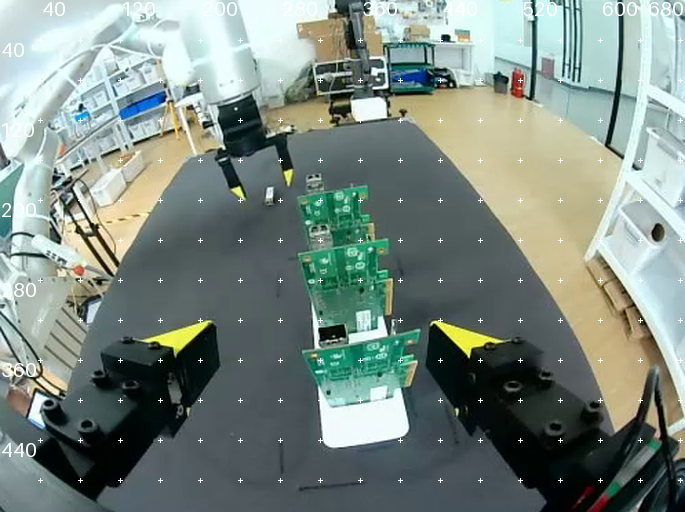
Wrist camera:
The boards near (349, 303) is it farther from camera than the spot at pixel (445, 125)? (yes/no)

No.

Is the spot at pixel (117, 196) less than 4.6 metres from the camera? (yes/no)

Yes.

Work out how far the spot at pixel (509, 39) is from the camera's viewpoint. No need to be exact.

2.9 metres.

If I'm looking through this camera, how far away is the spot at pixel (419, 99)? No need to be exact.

3.1 metres.

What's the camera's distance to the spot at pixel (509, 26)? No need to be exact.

2.8 metres.

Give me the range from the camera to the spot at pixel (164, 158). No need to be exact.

2.9 metres.

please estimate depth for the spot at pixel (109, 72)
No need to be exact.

2.7 metres.

